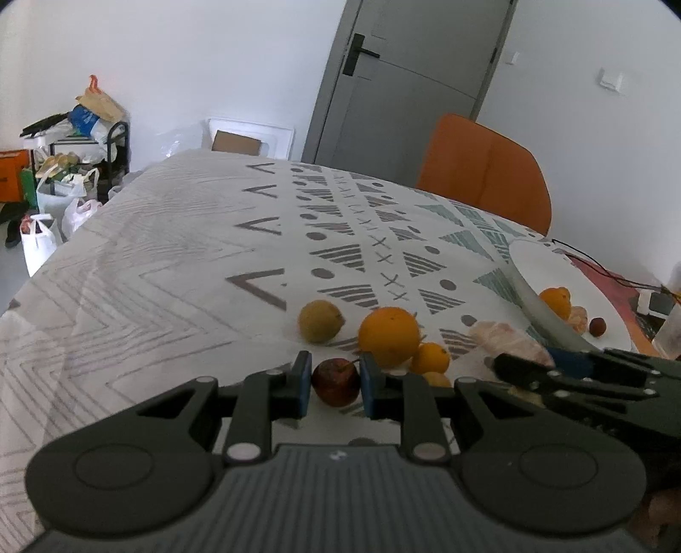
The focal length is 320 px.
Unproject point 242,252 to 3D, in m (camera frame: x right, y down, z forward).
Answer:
(-0.076, -0.025, 0.244)

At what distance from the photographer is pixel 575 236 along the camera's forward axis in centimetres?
91.8

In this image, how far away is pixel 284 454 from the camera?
0.058 m

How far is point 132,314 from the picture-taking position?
166 millimetres

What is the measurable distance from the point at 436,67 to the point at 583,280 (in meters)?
1.513

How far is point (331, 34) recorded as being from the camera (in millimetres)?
1193

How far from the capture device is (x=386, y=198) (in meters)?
0.427

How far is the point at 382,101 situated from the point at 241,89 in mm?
725

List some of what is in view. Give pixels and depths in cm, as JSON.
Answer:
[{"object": "small red fruit", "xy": [336, 381], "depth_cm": 13.1}]

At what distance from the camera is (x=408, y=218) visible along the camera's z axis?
39.0 cm

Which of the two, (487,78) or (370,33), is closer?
(370,33)

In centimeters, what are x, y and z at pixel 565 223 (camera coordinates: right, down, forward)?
(86.4, -23.1, 96.8)

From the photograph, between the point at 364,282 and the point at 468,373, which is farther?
the point at 364,282

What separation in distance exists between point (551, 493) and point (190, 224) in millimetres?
293

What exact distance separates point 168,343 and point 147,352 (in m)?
0.015

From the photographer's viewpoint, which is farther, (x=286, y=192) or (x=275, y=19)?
(x=275, y=19)

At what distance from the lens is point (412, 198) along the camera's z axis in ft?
1.517

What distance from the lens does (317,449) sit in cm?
6.0
